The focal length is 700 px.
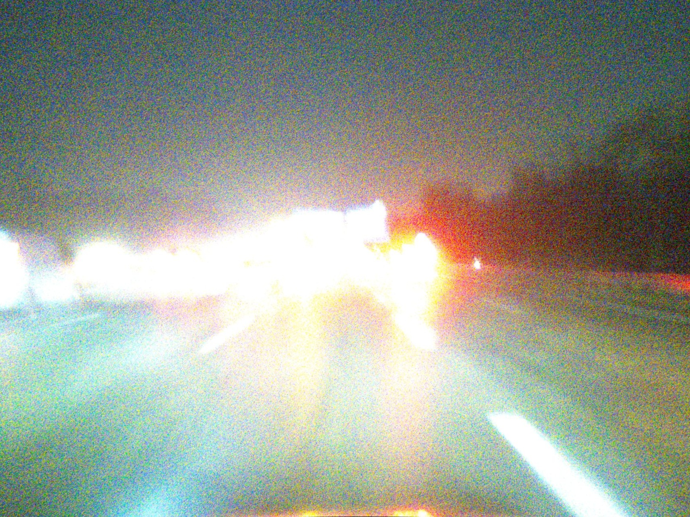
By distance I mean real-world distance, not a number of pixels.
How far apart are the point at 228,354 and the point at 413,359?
2.80m

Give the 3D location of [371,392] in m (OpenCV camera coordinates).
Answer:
(0.30, 1.45, 7.89)

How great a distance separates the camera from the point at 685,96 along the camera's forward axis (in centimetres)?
2748

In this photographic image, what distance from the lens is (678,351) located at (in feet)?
37.2

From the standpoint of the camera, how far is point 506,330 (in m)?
14.0

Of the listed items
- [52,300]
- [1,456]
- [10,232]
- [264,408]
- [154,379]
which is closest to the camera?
[1,456]

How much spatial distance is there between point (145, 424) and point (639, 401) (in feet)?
16.8

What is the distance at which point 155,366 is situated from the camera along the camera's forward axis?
30.8 ft

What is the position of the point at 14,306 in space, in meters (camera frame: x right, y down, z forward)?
(-7.47, 1.04, 15.89)

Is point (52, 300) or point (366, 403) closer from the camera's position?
point (366, 403)

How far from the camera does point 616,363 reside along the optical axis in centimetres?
1011

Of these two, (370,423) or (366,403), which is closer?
(370,423)

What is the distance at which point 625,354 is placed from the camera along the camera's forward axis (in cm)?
1100

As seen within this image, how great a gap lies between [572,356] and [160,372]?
614 centimetres

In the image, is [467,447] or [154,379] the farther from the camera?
[154,379]

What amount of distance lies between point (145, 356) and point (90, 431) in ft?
14.3

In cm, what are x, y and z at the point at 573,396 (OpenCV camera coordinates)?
(253, 145, 766)

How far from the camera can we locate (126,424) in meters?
6.32

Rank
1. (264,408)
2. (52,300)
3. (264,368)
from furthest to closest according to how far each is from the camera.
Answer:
1. (52,300)
2. (264,368)
3. (264,408)

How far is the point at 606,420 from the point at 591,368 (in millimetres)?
3105

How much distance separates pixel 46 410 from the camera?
6.98 metres

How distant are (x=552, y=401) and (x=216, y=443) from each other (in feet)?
12.3

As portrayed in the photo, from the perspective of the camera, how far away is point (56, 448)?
561 cm
